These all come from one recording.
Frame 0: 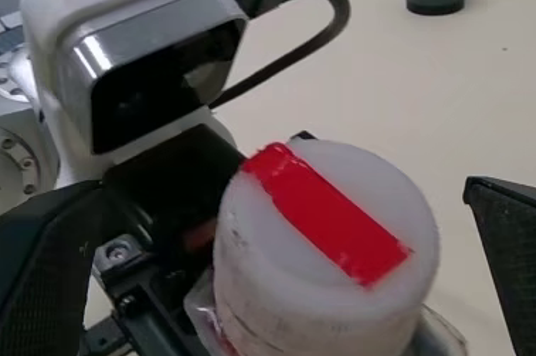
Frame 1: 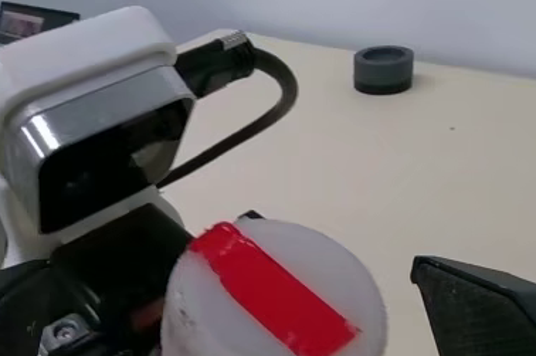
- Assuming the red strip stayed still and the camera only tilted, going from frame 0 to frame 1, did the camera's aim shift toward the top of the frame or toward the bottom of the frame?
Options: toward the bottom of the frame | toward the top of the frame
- toward the top of the frame
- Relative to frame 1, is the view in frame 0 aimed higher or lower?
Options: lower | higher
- lower
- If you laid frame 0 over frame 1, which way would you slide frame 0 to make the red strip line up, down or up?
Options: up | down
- down
